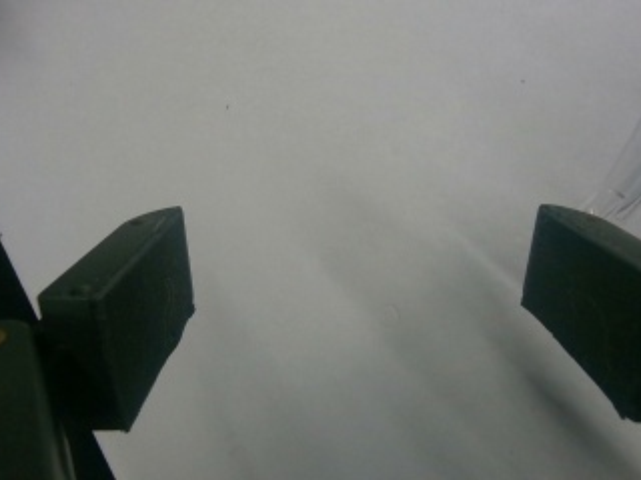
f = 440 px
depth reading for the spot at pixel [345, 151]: 155 millimeters
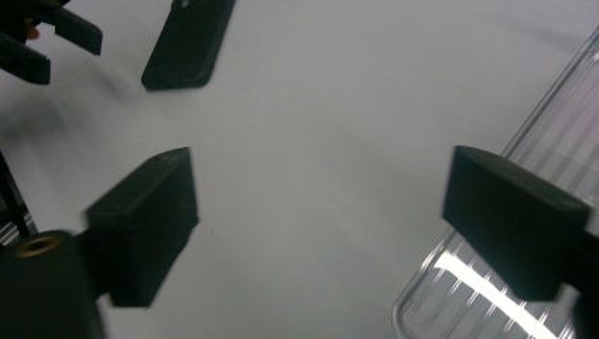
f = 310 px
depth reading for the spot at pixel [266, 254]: 211 millimeters
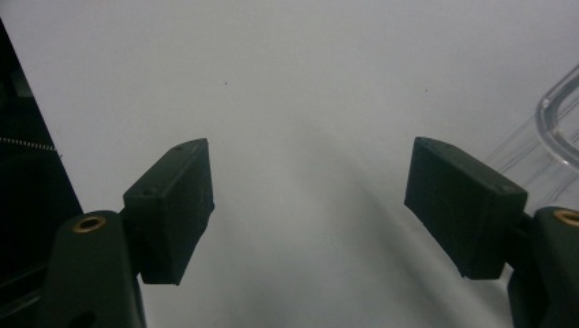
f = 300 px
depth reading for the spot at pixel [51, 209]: 192 millimeters
